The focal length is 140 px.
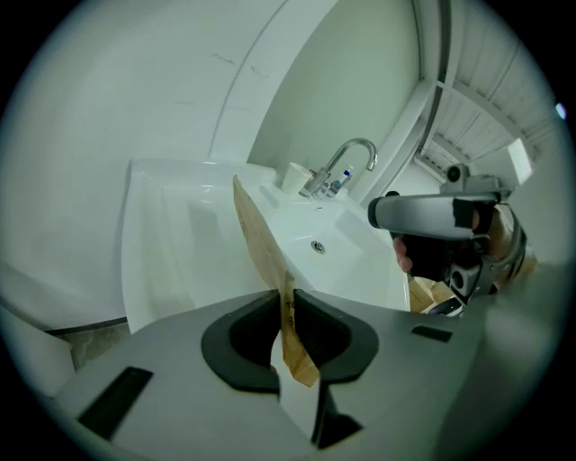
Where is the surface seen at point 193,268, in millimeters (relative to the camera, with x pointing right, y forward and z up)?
(-106, 134, -47)

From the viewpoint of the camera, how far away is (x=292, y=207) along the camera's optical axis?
368 millimetres

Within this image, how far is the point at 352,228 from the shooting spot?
662 mm

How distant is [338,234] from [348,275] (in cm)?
24.5

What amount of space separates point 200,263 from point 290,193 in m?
0.29

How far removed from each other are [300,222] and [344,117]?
0.64 meters

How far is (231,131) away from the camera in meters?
0.23

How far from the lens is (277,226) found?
36.1cm

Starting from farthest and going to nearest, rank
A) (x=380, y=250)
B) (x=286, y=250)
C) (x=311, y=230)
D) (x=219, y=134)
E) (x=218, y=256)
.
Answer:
(x=380, y=250)
(x=311, y=230)
(x=286, y=250)
(x=219, y=134)
(x=218, y=256)

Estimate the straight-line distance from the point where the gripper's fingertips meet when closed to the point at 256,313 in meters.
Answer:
0.04

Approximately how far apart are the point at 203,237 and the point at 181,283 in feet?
0.23

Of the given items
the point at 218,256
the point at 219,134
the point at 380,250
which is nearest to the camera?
the point at 218,256

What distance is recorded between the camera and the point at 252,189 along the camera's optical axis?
321mm

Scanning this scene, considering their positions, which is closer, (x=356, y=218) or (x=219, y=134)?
(x=219, y=134)

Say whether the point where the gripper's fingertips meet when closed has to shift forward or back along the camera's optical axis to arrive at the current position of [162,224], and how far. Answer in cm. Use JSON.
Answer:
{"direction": "forward", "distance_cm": 3.0}

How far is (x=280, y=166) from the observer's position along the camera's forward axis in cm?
56.2

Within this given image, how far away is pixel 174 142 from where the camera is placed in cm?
17.2

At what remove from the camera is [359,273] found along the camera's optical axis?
1.544 feet

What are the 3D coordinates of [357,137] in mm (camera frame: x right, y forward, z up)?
(492, 779, 628)

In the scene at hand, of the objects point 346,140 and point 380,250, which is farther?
point 346,140

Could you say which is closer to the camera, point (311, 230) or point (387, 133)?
point (311, 230)

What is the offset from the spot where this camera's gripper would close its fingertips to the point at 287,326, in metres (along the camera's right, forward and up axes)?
(-0.008, -0.012, -0.029)

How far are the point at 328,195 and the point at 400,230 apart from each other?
0.51 m

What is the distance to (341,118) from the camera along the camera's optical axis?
0.56 meters

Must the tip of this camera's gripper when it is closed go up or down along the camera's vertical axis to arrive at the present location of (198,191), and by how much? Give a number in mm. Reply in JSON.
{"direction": "up", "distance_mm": 121}

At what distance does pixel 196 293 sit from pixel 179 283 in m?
0.02

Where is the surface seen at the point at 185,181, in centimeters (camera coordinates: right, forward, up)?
(-18.7, 21.0, 8.5)
